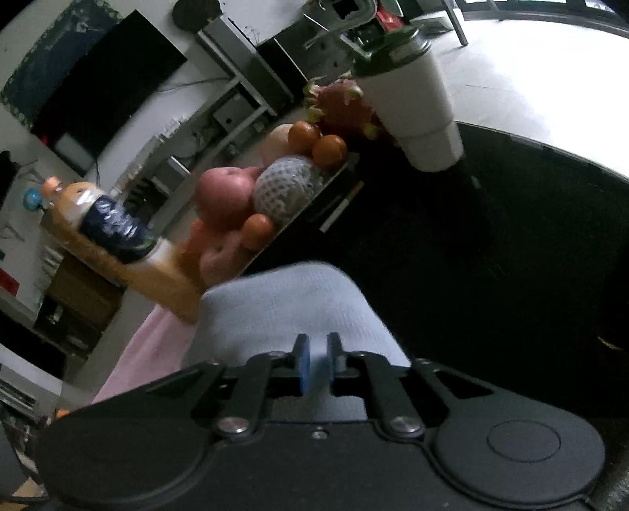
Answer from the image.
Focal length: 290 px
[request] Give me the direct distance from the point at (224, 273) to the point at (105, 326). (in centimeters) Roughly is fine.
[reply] 236
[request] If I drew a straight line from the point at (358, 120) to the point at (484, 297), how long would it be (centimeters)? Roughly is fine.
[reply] 23
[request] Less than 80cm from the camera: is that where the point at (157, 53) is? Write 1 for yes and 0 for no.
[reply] 0
